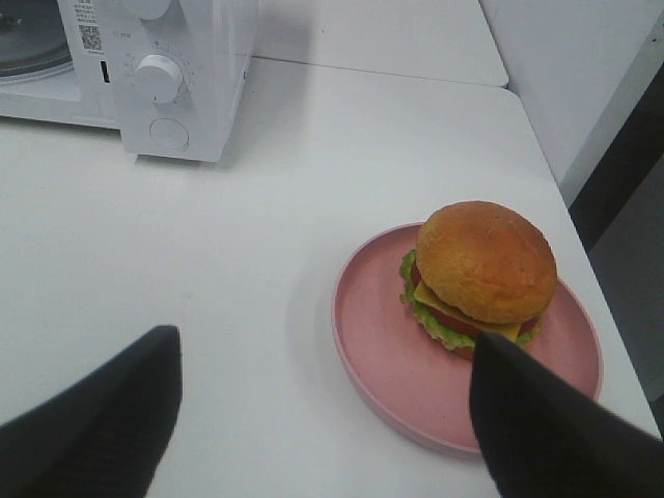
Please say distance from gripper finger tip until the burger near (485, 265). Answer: ~24.9 cm
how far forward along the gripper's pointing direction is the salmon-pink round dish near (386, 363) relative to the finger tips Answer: ~21.7 cm
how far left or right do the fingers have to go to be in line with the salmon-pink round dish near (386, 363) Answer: 4.4 cm to the right
